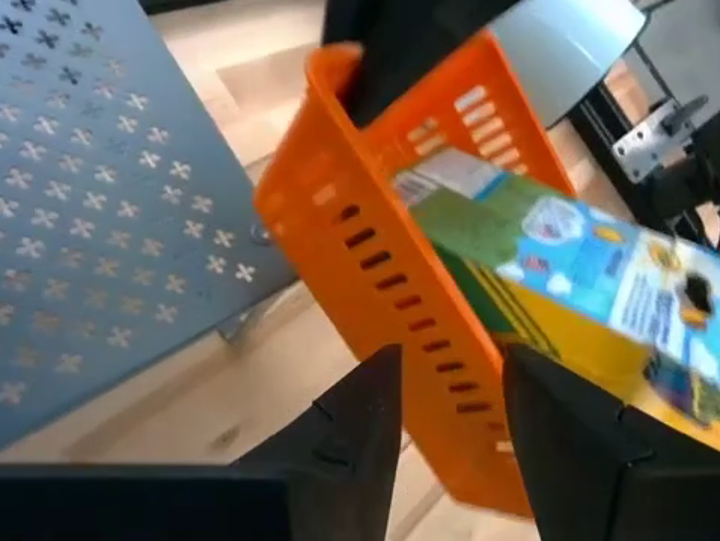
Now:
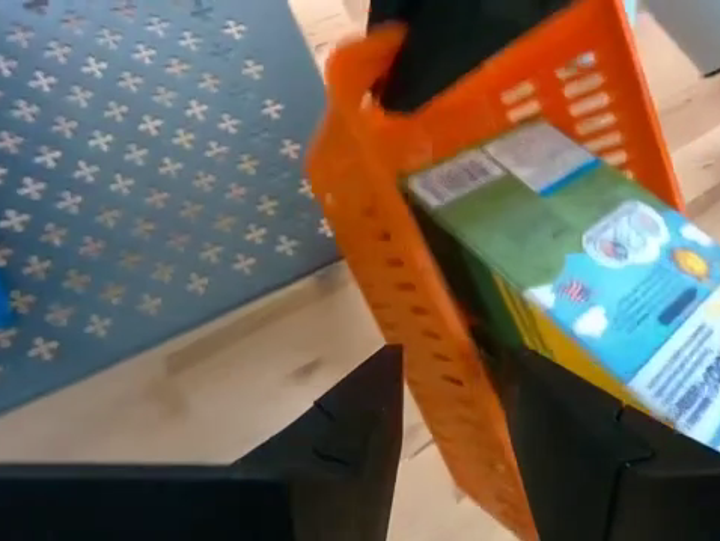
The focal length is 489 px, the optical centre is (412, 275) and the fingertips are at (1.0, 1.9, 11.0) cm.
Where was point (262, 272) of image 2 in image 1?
[185, 320]
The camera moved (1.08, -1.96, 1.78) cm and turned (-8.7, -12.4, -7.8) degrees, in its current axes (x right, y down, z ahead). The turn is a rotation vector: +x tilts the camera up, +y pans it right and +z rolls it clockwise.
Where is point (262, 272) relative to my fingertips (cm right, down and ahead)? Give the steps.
Same point in image 1: (185, 320)
Lens distortion: small
With the camera's turn undone = (185, 320) rotated by (8.7, 12.4, 7.8) degrees = (304, 223)
Parallax in y = 223 - 272 = -49 px
Pixels from centre = 223 - 275 = -52 px
Depth = (focal length * move down - pixels from centre * move ahead) / parallax = (489 * (-1.96) - (-52) * 1.78) / (-49) = (-958.44 - (-92.56)) / (-49) = -865.88 / (-49) = 17.7 cm
Right of the camera = (x - centre x) * depth / focal length = (262 - 412) * 17.7 / 489 = -5.4 cm
Down from the camera = (y - centre y) * depth / focal length = (272 - 275) * 17.7 / 489 = -0.1 cm
Offset = (right, down, depth) - fingertips = (-5.4, -0.1, 17.7) - (1.0, 1.9, 11.0) = (-6.4, -2.0, 6.7) cm
Between the fingers? no
